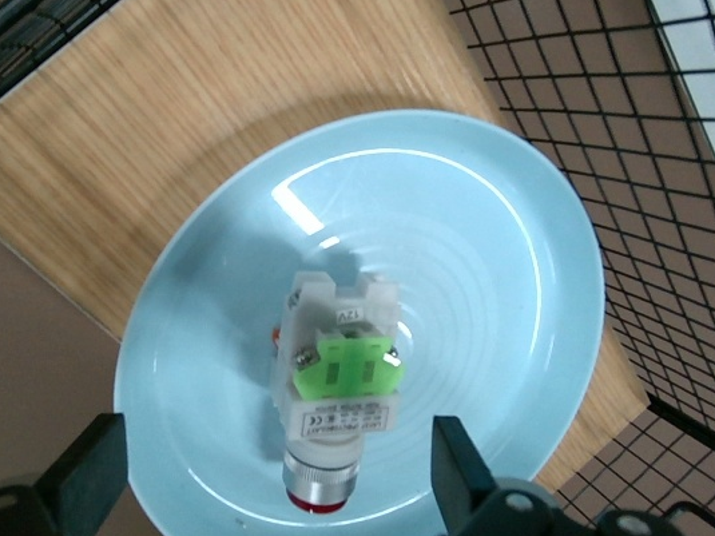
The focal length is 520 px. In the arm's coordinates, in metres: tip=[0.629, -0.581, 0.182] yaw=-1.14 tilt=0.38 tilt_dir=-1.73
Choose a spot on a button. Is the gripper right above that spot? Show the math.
Button: at (341, 384)
Going straight down, the gripper lands at: (261, 402)
Offset right in the image ≈ 0.019 m
Offset up in the image ≈ 0.021 m
Image right, in the arm's axes = (cos(yaw), sin(yaw)) = (cos(-1.14), sin(-1.14)) = (0.418, -0.909)
Image up, in the arm's axes = (-sin(yaw), cos(yaw)) = (0.909, 0.418)
Move = offset right × image right + offset up × image up = 0.019 × (0.418, -0.909) + 0.021 × (0.909, 0.418) = (0.027, -0.008) m
New position = tip + move = (0.629, -0.581) + (0.027, -0.008) = (0.656, -0.589) m
Distance to move = √(0.027² + (-0.008)²) = 0.028 m
Lined up (within 0.02 m)? 0.028 ≥ 0.02, so no
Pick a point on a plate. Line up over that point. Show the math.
Plate: at (481, 257)
Going straight down, the gripper lands at: (261, 402)
Offset right in the image ≈ 0.087 m
Offset up in the image ≈ 0.046 m
Image right, in the arm's axes = (cos(yaw), sin(yaw)) = (cos(-1.14), sin(-1.14)) = (0.418, -0.909)
Image up, in the arm's axes = (-sin(yaw), cos(yaw)) = (0.909, 0.418)
Move = offset right × image right + offset up × image up = 0.087 × (0.418, -0.909) + 0.046 × (0.909, 0.418) = (0.078, -0.060) m
New position = tip + move = (0.629, -0.581) + (0.078, -0.060) = (0.707, -0.641) m
Distance to move = √(0.078² + (-0.060)²) = 0.098 m
Lined up before the move (within 0.02 m)? 0.098 ≥ 0.02, so no
